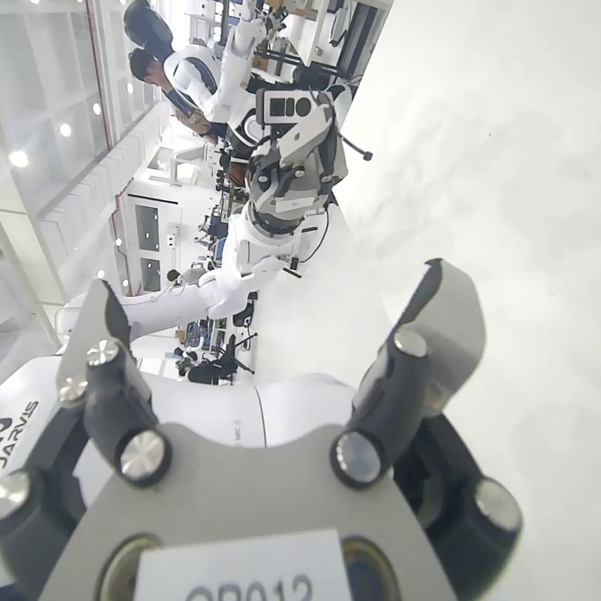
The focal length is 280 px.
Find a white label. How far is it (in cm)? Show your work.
Location: (298, 569)
Edge pixels: (138, 568), (344, 568)
Size in the image = 344 - 138 = 206 px
Actual size ≈ 3.6 cm
Distance = focal length × actual size / size in the image = 280 × 3.6 / 206 = 4.9 cm
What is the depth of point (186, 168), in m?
5.21
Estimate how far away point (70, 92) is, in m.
4.07
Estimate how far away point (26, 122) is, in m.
3.51
